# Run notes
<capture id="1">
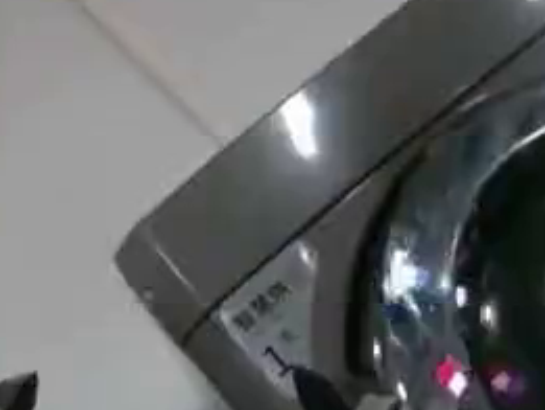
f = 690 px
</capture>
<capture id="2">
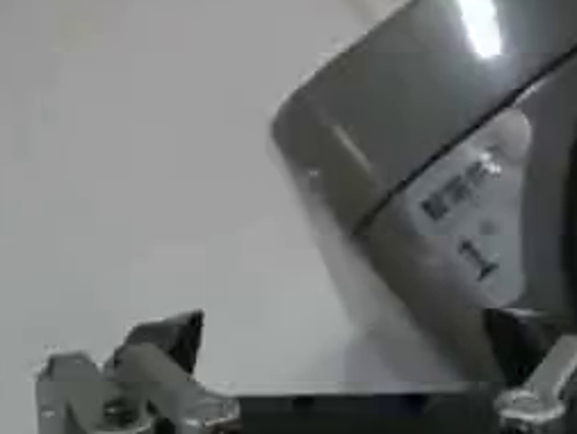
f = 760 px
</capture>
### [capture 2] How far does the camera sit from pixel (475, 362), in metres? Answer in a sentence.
Relative to the camera, pixel (475, 362) sits at a depth of 0.59 m.

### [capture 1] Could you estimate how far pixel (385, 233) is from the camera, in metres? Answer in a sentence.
As far as I can tell, pixel (385, 233) is 0.74 m from the camera.

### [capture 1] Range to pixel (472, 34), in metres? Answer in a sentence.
In camera coordinates, pixel (472, 34) has a depth of 0.85 m.

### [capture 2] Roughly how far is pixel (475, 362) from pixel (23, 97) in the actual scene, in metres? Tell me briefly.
Straight-line distance, pixel (475, 362) to pixel (23, 97): 1.28 m.

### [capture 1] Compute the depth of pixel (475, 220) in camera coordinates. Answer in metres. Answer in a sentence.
The depth of pixel (475, 220) is 0.74 m.

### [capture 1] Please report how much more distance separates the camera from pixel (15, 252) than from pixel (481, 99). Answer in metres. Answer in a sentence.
The difference in camera distance, pixel (15, 252) minus pixel (481, 99), is 0.72 m.

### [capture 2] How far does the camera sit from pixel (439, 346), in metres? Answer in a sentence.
Pixel (439, 346) has a depth from the camera of 0.62 m.

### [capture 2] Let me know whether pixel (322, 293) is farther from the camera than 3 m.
no

